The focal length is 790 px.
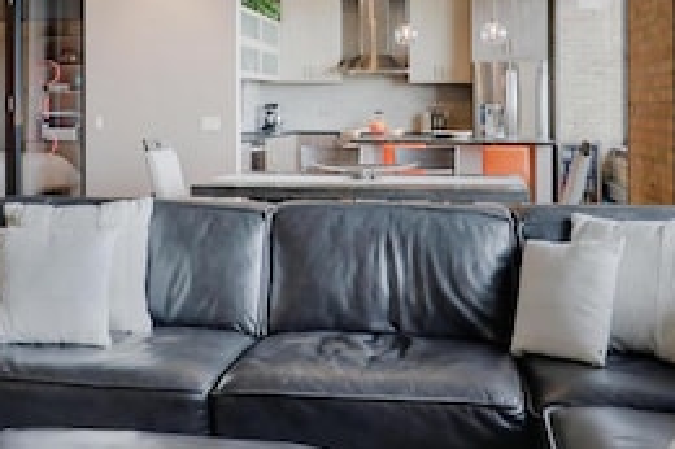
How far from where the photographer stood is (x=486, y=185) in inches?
181

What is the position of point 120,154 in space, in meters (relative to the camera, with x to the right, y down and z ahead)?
(-1.93, -0.65, 7.04)

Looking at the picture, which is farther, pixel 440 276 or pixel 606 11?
pixel 606 11

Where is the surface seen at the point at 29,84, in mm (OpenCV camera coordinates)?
(-2811, -1300, 7113)

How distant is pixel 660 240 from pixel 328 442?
1.18 metres

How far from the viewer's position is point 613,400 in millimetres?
2168

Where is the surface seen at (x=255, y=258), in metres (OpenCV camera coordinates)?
(-0.29, 0.11, 2.91)

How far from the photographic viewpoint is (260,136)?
28.2 feet

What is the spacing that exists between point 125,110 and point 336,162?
3.06 metres

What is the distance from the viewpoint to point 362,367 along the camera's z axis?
7.99 ft

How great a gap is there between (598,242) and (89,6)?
222 inches

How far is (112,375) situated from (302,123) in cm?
762

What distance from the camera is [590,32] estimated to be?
8.33 m

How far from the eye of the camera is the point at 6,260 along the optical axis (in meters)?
2.70

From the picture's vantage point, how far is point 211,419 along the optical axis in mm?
2396

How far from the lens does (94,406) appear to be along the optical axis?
7.95 feet

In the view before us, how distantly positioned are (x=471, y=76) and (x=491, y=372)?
23.5 feet

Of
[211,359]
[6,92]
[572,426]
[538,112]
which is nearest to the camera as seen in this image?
[572,426]

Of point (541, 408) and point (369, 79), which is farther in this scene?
point (369, 79)

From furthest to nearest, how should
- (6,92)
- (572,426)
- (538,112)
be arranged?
(538,112)
(6,92)
(572,426)

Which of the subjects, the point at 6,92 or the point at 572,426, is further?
the point at 6,92

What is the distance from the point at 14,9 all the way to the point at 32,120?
1028mm

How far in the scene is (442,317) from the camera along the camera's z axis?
2.76 meters
